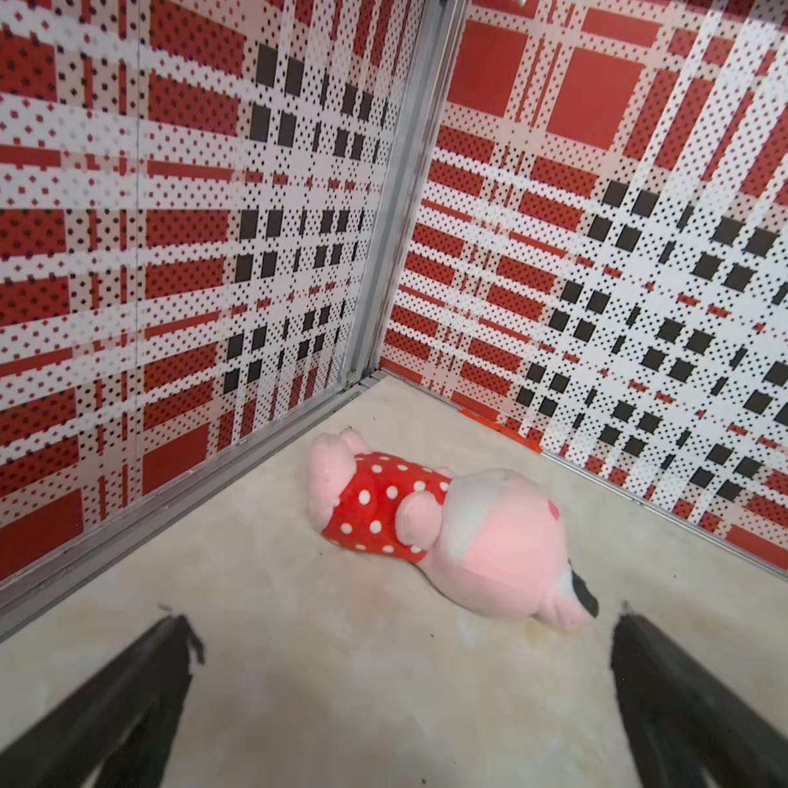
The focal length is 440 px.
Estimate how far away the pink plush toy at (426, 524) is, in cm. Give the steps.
True size: about 17.0 cm
Opposite edges: (310, 494), (568, 561)
Apparent size = sqrt((568 - 310)^2 + (561 - 494)^2) = 267 px
Distance from the camera = focal length * true size / apparent size = 440 * 17.0 / 267 = 28.0 cm
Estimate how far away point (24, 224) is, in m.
0.22
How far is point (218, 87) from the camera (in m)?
0.28
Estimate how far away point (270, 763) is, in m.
0.21
